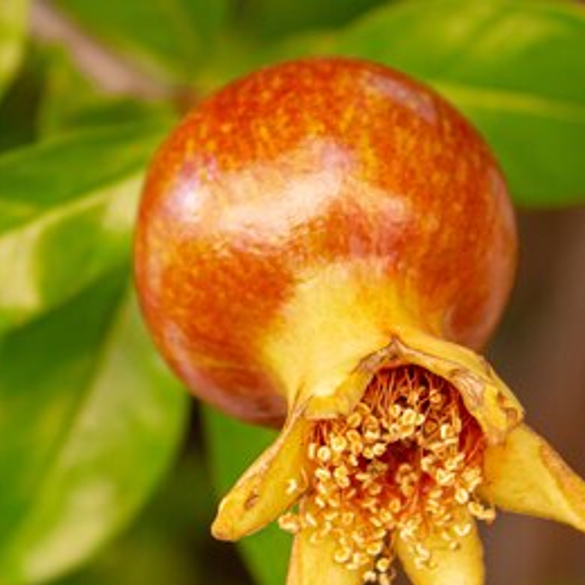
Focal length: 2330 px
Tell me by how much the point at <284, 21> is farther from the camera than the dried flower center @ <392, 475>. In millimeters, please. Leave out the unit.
59

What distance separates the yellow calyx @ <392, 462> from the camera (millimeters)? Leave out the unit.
247

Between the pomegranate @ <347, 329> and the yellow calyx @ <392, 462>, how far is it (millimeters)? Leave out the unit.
27

